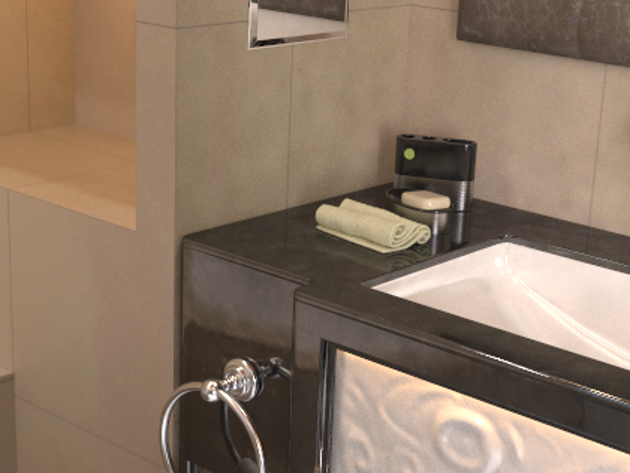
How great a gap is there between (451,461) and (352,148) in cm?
67

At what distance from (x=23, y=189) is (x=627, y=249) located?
36.1 inches

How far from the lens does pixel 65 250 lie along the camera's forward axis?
6.53 ft

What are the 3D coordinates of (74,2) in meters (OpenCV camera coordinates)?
(-0.44, -0.43, 2.45)

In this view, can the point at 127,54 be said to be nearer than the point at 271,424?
No

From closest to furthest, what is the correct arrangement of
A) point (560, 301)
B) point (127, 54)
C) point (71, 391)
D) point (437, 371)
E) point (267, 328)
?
point (437, 371)
point (267, 328)
point (560, 301)
point (71, 391)
point (127, 54)

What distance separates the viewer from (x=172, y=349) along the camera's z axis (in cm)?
187

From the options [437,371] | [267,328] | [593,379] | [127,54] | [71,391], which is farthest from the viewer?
[127,54]

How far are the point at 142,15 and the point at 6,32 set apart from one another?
67cm

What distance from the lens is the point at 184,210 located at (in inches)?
71.7

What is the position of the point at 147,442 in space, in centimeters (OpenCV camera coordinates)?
(-25, 30, 195)

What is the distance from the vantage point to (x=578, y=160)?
1.94 m

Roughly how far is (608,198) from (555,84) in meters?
0.18

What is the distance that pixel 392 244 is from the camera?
1.78m

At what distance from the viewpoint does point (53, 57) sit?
2448mm

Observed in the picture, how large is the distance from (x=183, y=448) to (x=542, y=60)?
0.77m

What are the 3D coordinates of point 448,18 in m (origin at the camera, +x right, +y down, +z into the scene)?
(0.21, -0.34, 2.05)

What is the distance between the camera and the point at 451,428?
1523 millimetres

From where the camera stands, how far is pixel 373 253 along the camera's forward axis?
1.77m

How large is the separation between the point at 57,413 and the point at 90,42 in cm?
73

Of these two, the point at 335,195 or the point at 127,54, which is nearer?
the point at 335,195

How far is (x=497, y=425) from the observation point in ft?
4.86

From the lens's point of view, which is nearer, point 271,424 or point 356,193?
point 271,424
